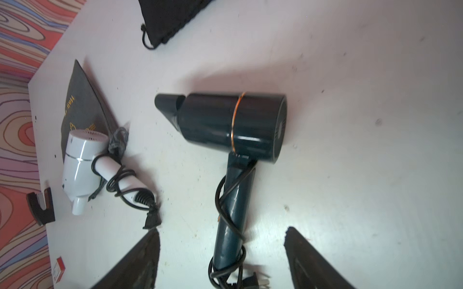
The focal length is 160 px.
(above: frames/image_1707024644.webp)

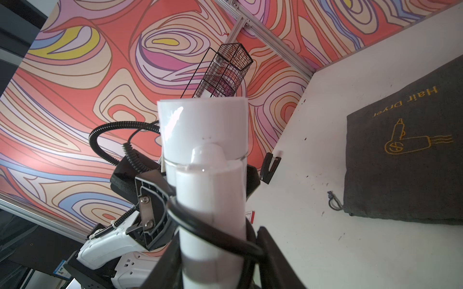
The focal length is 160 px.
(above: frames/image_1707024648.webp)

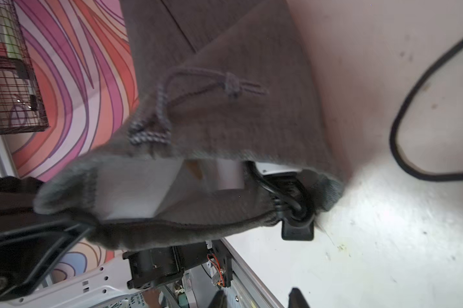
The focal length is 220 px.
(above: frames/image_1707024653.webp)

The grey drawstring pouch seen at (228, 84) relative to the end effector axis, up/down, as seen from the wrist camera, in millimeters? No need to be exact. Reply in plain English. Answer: Shift 78mm up to line up.
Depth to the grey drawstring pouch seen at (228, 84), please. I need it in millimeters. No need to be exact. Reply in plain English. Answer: Depth: 107mm.
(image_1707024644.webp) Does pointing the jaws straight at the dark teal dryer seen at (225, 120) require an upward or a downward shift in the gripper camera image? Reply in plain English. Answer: Shift up.
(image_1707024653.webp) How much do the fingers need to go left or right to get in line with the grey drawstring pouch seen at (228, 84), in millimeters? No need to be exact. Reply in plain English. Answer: 16mm to the left.
